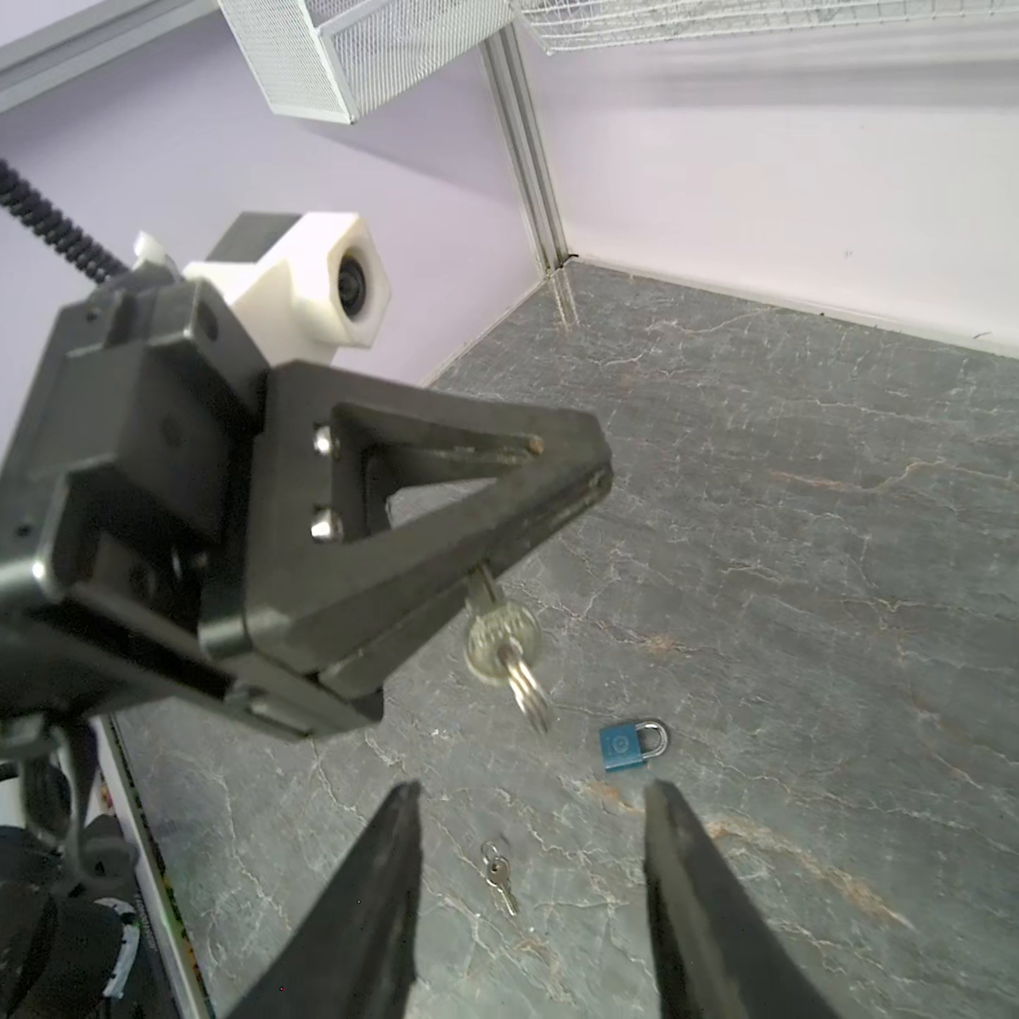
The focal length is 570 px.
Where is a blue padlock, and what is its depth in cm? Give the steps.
Position in the image: (629, 748)
Edge pixels: (601, 751), (669, 736)
Apparent span = √((669 - 601)² + (751 - 736)²) = 70 px
Actual span ≈ 4.5 cm
Depth = focal length · actual span / apparent span = 570 · 4.5 / 70 = 36.6 cm
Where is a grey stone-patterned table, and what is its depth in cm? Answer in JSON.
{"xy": [943, 574], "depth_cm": 38.0}
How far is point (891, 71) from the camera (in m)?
0.45
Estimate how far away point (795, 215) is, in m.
0.57
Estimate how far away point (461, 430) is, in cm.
13.6
